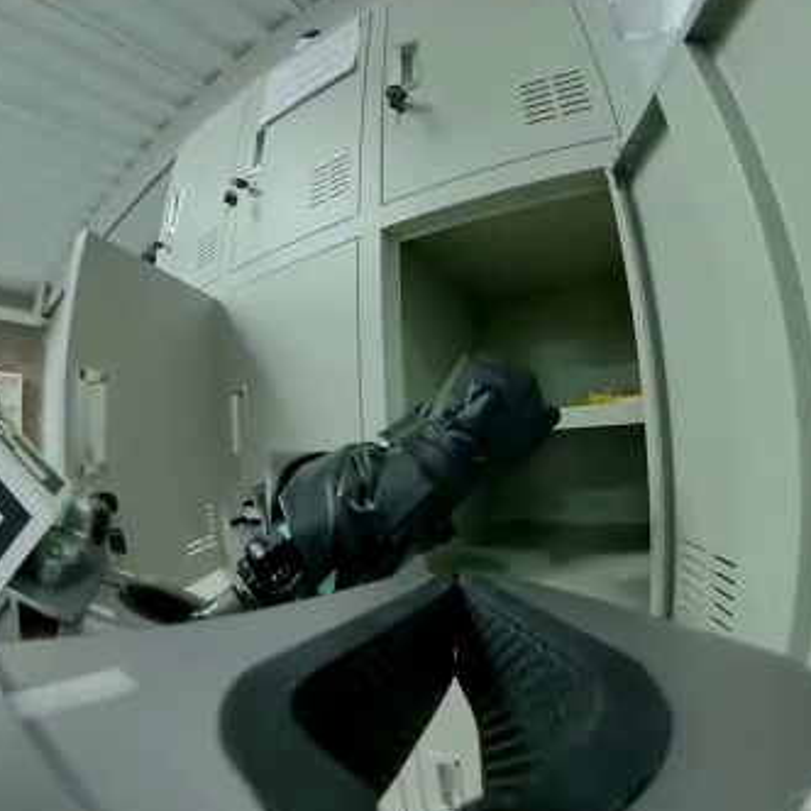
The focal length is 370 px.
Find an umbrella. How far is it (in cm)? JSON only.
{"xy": [392, 475], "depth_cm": 18.7}
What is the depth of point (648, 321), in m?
0.27
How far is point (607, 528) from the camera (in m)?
0.60
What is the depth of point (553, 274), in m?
0.59
